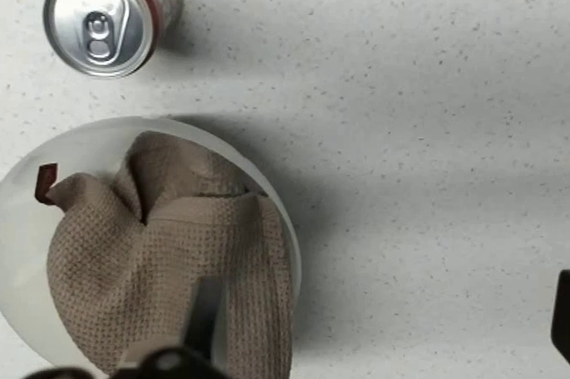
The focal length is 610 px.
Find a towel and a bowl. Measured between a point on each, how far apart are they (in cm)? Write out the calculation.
Towel: pixel (169, 253), depth ≈ 38.1 cm
Bowl: pixel (18, 239), depth ≈ 40.5 cm
Gap in the image plane ≈ 10.5 cm
Depth gap = 40.5 - 38.1 = 2.4 cm
Total distance = √(gap in the image plane² + depth gap²) = √(10.5² + 2.4²) = 10.8 cm
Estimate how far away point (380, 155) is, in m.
0.443
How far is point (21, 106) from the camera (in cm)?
42.5
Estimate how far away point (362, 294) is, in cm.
49.9
